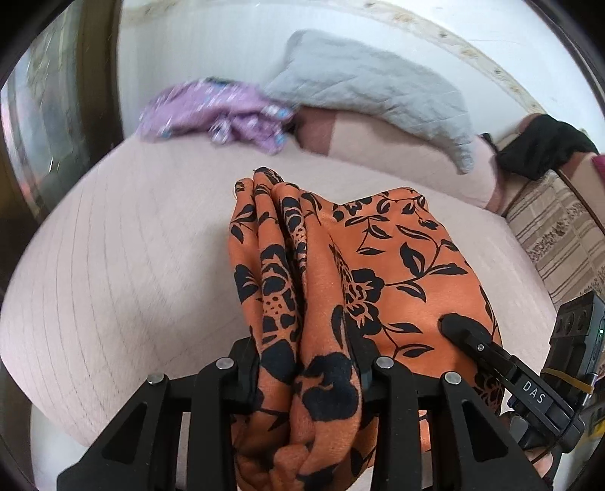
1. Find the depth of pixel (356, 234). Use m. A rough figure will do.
0.21 meters
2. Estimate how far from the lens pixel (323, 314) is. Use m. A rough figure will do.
0.09 meters
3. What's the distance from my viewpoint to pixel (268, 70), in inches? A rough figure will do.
26 inches
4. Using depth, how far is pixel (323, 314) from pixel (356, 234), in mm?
138 millimeters
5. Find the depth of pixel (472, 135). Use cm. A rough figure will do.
51 centimeters
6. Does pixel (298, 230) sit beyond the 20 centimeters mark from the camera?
No
